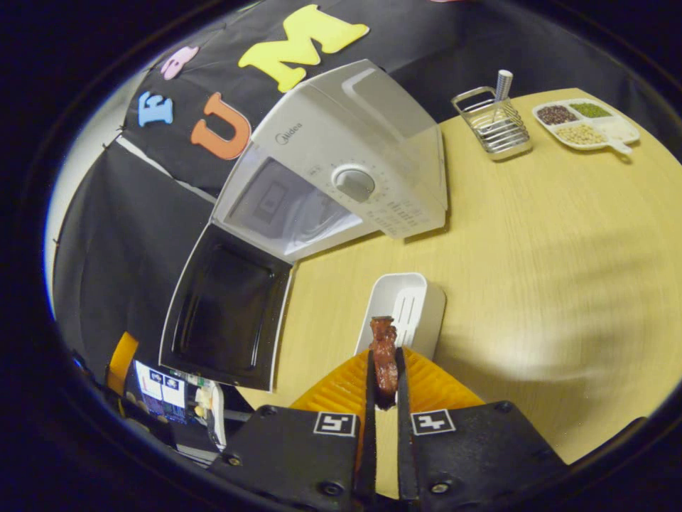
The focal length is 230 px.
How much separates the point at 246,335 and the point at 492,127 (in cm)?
62.1

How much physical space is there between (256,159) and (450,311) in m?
0.317

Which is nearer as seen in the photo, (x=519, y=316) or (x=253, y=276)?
(x=519, y=316)

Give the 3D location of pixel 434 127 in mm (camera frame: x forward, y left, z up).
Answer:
(329, -160, 273)

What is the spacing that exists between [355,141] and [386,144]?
3.5cm

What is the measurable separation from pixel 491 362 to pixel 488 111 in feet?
1.344

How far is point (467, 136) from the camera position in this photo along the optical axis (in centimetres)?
34.4

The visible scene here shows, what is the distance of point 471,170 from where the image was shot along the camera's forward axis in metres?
0.298

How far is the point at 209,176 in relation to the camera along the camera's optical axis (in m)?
0.912

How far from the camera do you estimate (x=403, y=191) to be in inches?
8.58

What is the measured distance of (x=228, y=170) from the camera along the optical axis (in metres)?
0.871

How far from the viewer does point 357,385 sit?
93mm

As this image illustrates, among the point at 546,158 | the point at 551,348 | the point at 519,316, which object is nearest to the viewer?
the point at 551,348

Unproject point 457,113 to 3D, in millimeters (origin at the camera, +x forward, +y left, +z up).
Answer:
(440, -296, 453)

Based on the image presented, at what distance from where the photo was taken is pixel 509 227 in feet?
0.688

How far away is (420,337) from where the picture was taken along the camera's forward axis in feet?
0.603

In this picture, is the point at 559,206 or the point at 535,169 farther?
the point at 535,169

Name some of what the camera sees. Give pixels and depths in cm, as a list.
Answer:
- food [384,359]: 11.4 cm
- microwave [338,178]: 21.1 cm
- white dish [409,306]: 24.4 cm
